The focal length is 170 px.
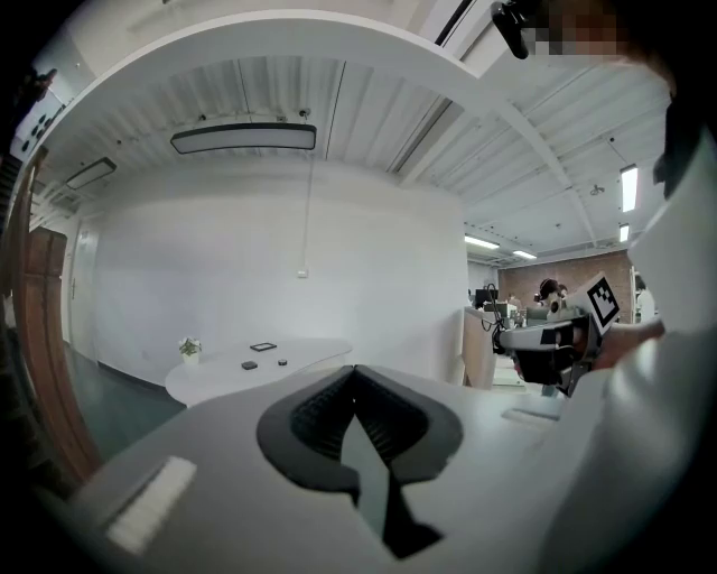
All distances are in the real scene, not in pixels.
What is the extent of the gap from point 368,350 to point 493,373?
1101 millimetres

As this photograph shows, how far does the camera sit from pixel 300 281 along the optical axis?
1460 millimetres

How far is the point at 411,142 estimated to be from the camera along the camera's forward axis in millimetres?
1381

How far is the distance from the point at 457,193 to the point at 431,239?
1034mm

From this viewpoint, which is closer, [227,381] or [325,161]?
[227,381]

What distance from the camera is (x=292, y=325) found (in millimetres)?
1411

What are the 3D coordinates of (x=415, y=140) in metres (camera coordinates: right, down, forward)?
(0.592, -1.445, 1.346)

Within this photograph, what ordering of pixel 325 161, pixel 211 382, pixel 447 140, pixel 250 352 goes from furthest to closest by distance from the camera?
pixel 325 161 → pixel 447 140 → pixel 250 352 → pixel 211 382

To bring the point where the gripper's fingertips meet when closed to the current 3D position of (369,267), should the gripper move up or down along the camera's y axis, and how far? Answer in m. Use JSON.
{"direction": "up", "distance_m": 0.218}

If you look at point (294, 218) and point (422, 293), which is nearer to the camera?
point (294, 218)

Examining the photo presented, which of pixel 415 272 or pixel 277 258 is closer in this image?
pixel 277 258

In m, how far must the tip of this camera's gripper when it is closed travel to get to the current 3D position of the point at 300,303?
1.429

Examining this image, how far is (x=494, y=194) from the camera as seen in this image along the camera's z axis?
1919 millimetres

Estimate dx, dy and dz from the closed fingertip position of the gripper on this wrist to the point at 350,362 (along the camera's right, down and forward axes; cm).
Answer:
(-6.5, 69.1, 140.3)

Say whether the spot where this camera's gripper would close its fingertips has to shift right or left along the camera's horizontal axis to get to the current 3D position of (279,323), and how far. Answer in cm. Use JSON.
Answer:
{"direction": "left", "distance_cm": 67.7}

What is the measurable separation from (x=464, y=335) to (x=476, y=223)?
2551mm

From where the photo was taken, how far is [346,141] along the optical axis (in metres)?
1.400

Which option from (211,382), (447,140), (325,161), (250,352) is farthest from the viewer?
(325,161)

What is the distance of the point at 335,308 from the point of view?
1.519 meters

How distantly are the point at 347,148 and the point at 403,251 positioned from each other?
49.52 inches

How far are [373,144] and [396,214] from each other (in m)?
0.787

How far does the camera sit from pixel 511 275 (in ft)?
17.927

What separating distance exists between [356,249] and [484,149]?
5.719 feet

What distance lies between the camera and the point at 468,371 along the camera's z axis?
4.621 ft

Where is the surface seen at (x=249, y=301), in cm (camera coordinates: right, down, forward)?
(-93.1, 14.7, 132.8)

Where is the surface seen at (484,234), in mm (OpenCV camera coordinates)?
(3041, -1171, 3360)

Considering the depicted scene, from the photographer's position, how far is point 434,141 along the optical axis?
47.06 inches
